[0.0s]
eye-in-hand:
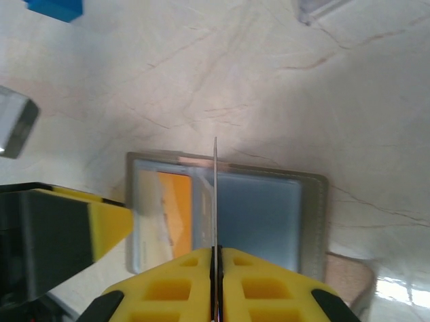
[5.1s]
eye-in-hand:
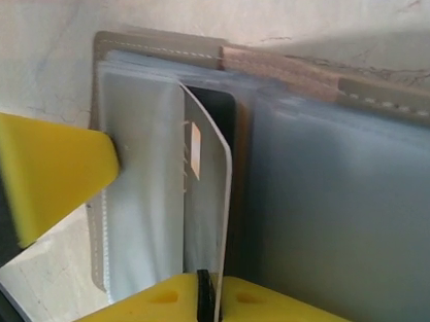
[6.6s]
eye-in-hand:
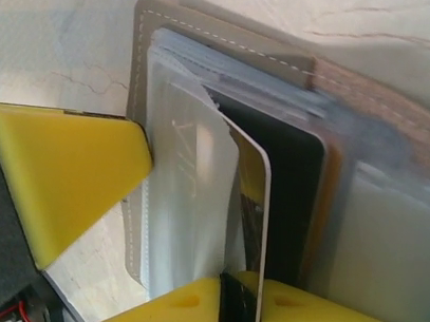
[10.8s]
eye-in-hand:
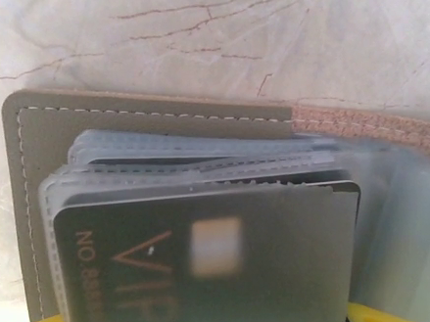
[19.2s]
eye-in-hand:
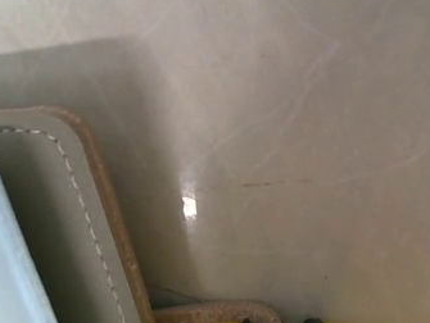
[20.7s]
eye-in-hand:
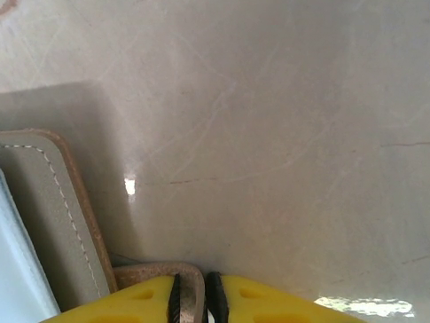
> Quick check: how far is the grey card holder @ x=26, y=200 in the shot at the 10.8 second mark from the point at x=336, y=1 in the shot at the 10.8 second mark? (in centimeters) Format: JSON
{"value_cm": 7.7}
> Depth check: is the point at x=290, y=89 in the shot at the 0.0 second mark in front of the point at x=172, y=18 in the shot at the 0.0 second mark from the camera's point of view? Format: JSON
{"value": true}
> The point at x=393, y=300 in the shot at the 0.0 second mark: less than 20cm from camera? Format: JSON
{"value": true}
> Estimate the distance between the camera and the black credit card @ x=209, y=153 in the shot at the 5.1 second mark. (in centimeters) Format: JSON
{"value_cm": 9.6}
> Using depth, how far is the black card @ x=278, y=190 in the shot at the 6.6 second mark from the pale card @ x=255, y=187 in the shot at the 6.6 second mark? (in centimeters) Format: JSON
{"value_cm": 0.5}
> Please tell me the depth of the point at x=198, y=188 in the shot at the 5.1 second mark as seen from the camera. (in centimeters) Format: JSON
{"value_cm": 10.4}
